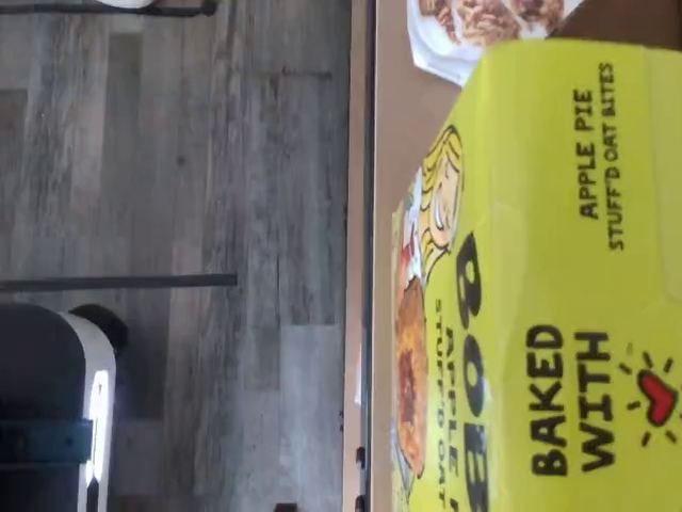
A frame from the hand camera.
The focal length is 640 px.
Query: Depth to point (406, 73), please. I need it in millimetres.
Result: 304 mm.
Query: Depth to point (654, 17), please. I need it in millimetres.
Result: 306 mm.
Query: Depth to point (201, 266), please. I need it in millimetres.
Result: 1010 mm.
